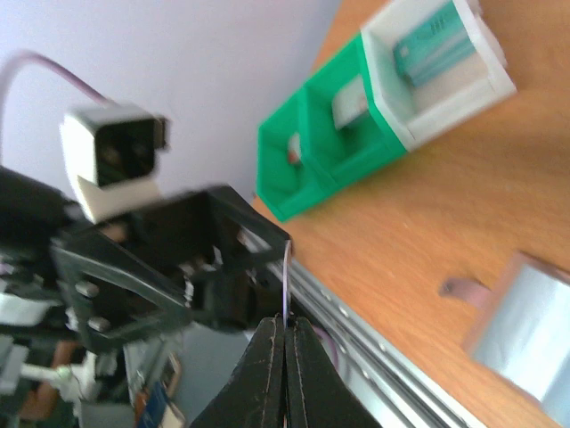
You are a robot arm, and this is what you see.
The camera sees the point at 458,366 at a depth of 326 millimeters.
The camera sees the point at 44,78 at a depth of 563 millimeters.
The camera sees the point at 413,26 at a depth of 451 millimeters.
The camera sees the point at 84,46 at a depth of 571 millimeters.
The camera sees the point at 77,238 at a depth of 179 millimeters.
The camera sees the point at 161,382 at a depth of 781 millimeters.
